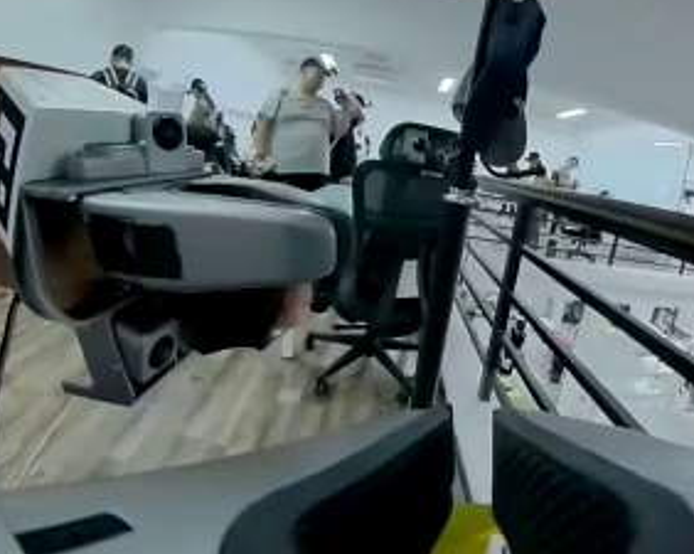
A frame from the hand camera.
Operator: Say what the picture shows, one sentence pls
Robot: A wide-angle view past grey and black gripper hardware of people and an office chair on an upper floor beside a dark railing.
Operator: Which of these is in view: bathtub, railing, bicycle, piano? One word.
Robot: Railing
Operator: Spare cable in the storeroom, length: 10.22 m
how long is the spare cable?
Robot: 10.22 m
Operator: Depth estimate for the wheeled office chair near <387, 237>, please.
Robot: 1.43 metres.
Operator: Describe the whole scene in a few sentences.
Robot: The view is of a bright indoor space with a wood-look floor, a black mesh office chair and several people standing in the background. A dark metal railing runs along the right, with a lower level visible beyond it. Grey and black gripper parts fill the left side and the bottom edge.
